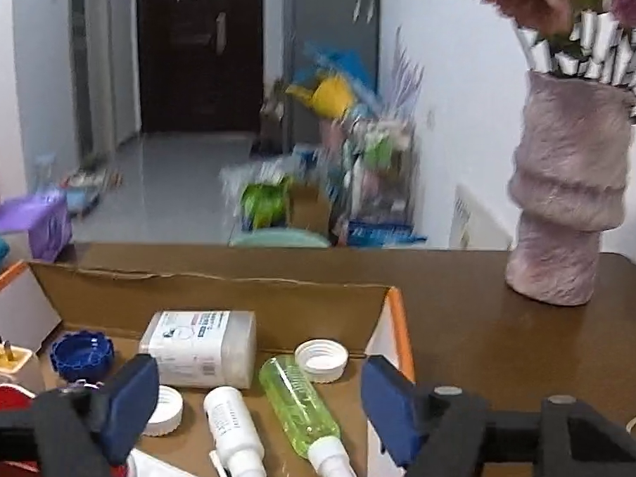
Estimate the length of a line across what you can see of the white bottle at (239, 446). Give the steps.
Real size ~ 2.8 cm
Edges: (217, 453), (261, 441)
Apparent size = sqrt((261 - 217)**2 + (453 - 441)**2) = 46 px
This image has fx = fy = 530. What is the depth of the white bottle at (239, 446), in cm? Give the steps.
Depth = focal length * real size / apparent size = 530 * 2.8 / 46 = 32.3 cm
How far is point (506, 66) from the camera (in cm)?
112.1
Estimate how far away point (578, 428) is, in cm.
7.5
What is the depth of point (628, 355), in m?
0.407
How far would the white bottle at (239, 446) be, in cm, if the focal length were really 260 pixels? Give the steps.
Depth = focal length * real size / apparent size = 260 * 2.8 / 46 = 15.8 cm
